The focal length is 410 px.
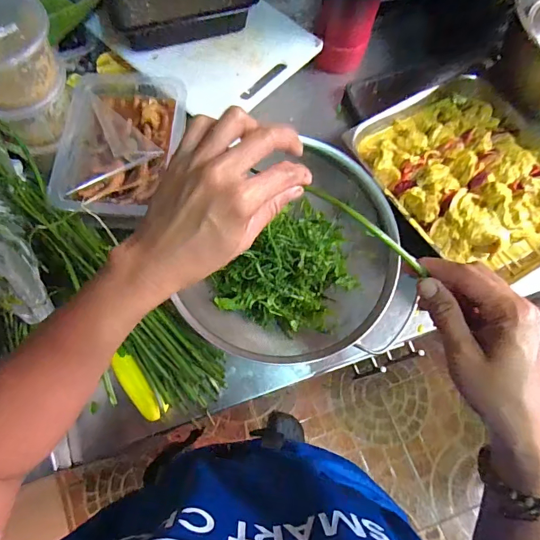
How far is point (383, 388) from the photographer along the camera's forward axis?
1286 millimetres

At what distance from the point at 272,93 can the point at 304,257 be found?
26.0 centimetres

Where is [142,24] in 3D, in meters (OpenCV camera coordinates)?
(-0.167, -0.313, 0.532)

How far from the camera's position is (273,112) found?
1.960 feet

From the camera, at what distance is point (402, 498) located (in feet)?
3.914

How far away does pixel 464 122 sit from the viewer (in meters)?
0.578

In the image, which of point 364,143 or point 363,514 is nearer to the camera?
point 363,514

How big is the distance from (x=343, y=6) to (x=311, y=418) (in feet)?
3.488

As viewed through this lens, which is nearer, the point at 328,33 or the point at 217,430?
the point at 328,33

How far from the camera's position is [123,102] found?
20.78 inches

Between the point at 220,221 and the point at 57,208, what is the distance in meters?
0.291

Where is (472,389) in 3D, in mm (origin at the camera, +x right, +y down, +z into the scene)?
(126, 76, 263)

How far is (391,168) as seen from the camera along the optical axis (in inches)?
21.27

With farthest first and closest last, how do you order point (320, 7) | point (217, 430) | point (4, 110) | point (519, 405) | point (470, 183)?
point (217, 430)
point (320, 7)
point (470, 183)
point (4, 110)
point (519, 405)

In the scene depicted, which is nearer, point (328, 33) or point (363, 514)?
point (363, 514)

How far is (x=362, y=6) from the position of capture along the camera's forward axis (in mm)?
568

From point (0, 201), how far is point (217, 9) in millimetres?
369

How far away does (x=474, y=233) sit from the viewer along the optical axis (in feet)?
1.631

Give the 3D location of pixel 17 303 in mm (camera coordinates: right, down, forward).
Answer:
(-265, 35, 401)

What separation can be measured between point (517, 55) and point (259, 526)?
62.9 cm

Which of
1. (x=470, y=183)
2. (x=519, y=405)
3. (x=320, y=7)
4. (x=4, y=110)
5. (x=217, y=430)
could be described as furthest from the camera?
(x=217, y=430)

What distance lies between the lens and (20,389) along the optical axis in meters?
0.243

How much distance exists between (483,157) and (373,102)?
17.4cm
